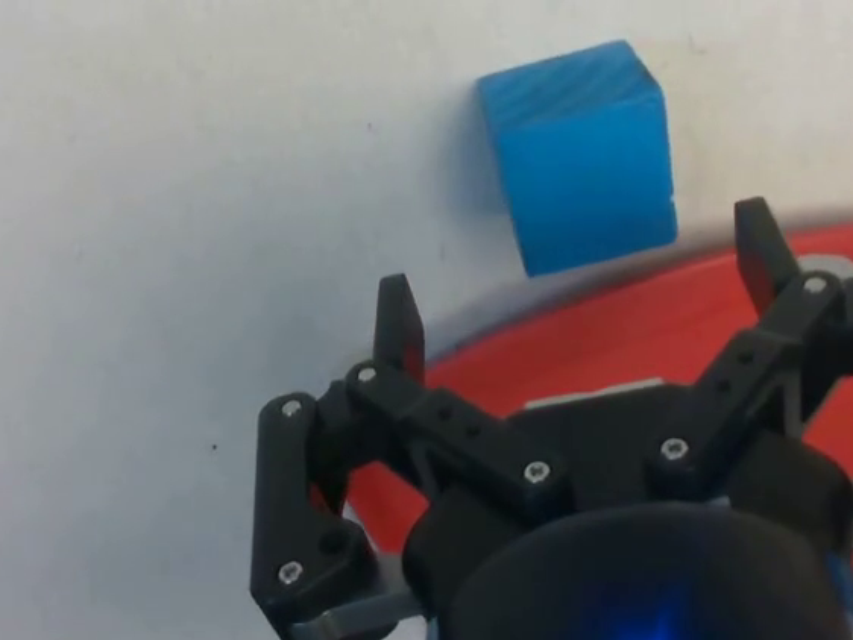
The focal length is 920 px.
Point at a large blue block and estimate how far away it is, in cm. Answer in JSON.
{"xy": [577, 120], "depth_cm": 26.1}
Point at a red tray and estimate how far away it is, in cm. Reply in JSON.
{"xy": [613, 337], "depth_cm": 35.6}
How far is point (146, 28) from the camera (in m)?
0.289
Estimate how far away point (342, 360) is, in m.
0.367
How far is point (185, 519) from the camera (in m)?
0.415
